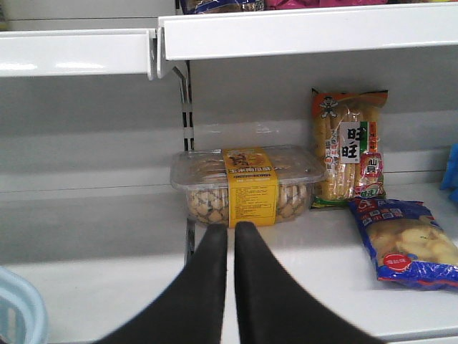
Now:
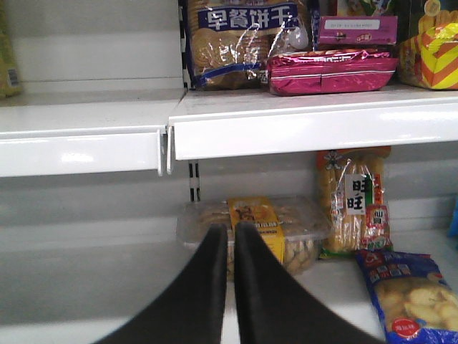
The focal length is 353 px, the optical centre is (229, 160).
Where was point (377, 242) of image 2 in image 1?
[370, 190]
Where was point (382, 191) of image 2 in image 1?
[377, 140]
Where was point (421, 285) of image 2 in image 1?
[413, 226]
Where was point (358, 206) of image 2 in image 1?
[352, 155]
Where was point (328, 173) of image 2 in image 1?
[324, 121]
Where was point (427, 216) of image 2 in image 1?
[421, 170]
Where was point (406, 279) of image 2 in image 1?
[398, 221]
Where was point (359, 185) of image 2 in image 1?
[354, 133]
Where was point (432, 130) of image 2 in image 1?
[433, 34]
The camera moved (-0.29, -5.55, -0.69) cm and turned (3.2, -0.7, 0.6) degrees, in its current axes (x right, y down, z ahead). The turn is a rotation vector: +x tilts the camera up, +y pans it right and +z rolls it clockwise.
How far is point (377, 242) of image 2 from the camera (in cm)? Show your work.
Same point in image 1: (370, 190)
Lens distortion: small
With the camera's turn undone = (370, 190) rotated by (-3.2, 0.7, -0.6) degrees = (376, 209)
Parallax in y = 209 − 242 = -33 px
Pixels from centre = 209 − 160 = 49 px
Depth = (focal length × move down − pixels from centre × move ahead) ÷ parallax = (353 × (-5.55) − 49 × (-0.69)) ÷ (-33) = (-1959.15 − (-33.81)) ÷ (-33) = -1925.34 ÷ (-33) = 58.3 cm
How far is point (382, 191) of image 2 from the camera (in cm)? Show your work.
Same point in image 1: (377, 140)
Lens distortion: small
With the camera's turn undone = (377, 140) rotated by (-3.2, 0.7, -0.6) degrees = (382, 158)
Parallax in y = 158 − 191 = -33 px
Pixels from centre = 158 − 160 = -2 px
Depth = (focal length × move down − pixels from centre × move ahead) ÷ parallax = (353 × (-5.55) − (-2) × (-0.69)) ÷ (-33) = (-1959.15 − 1.38) ÷ (-33) = -1960.53 ÷ (-33) = 59.4 cm
